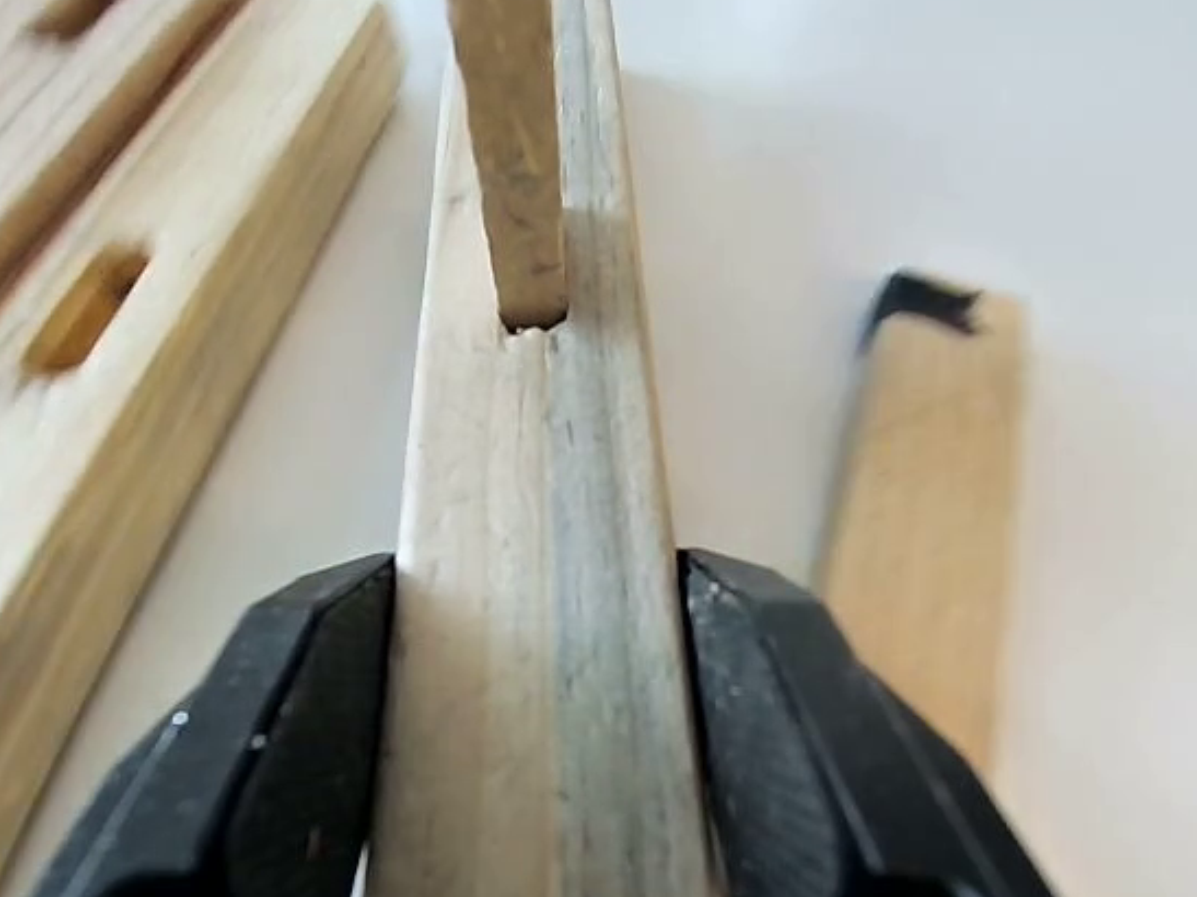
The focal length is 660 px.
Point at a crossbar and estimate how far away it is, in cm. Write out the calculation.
Location: (508, 121)
Edge pixels: (474, 150), (559, 145)
Apparent span = sqrt((559 - 474)^2 + (150 - 145)^2) = 85 px
Real span ≈ 1.1 cm
Distance from the camera = focal length * real span / apparent span = 660 * 1.1 / 85 = 8.5 cm
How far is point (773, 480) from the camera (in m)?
0.118
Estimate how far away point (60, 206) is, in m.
0.131
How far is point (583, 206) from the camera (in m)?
0.122
